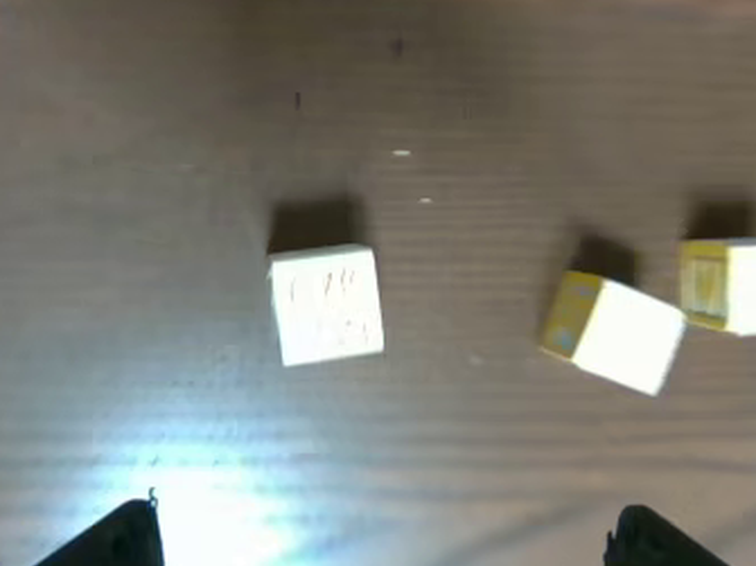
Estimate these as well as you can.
1. How broad is the block located at column 614, row 328? Measure in cm. No need to be exact.
3 centimeters
2. What's the camera's distance to the block located at column 614, row 328? Measure in cm. No need to be exact.
23 centimeters
3. So how long's the block located at column 614, row 328? Measure in cm. No need to be exact.
4 centimeters
4. camera to the yellow cube located at column 750, row 278 distance pls
Measure in cm. No need to be exact.
24 centimeters
